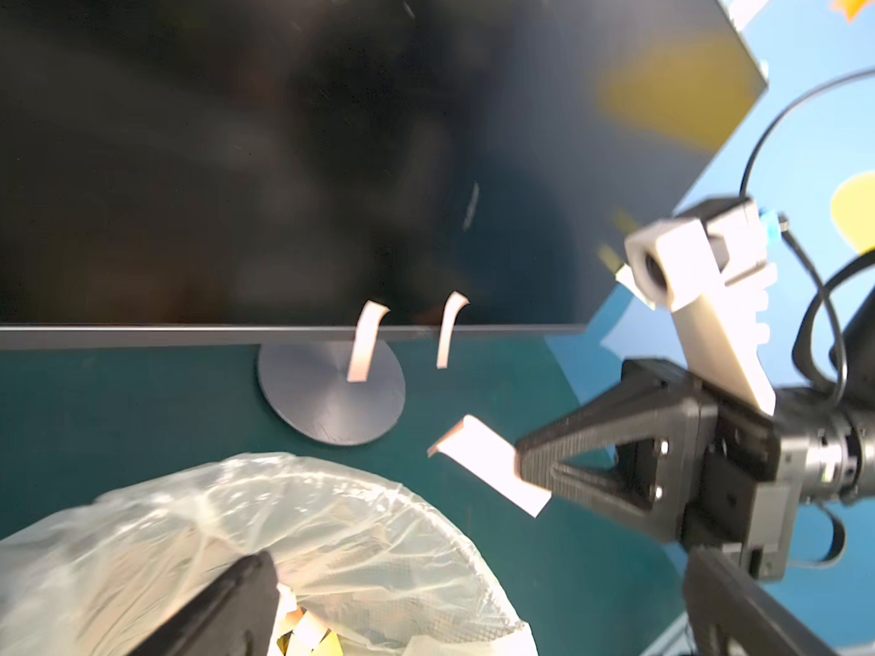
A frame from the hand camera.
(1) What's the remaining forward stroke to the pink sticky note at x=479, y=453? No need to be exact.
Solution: 0.08 m.
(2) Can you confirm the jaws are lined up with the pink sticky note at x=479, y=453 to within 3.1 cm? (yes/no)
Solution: No.
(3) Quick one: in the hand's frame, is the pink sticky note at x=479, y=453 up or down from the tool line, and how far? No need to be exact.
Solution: Down 0.05 m.
